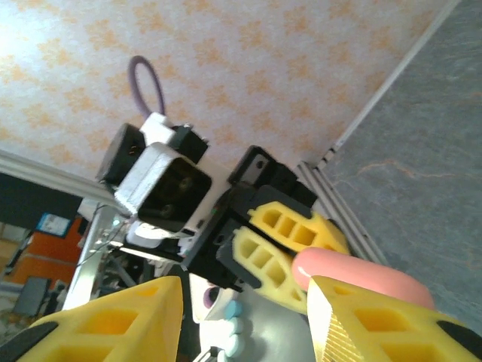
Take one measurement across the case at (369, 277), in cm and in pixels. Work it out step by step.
Real span ≈ 5.5 cm
Edge pixels: (292, 266), (423, 285)
Span in pixels = √((423 - 292)² + (285 - 266)²) = 132 px
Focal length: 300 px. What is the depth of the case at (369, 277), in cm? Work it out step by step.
Depth = focal length × real span / span in pixels = 300 × 5.5 / 132 = 12.5 cm
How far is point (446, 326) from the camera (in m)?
0.061
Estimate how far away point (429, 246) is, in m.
0.422
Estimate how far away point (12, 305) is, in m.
3.379
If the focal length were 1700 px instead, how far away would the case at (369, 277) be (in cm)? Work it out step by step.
Depth = focal length × real span / span in pixels = 1700 × 5.5 / 132 = 70.8 cm
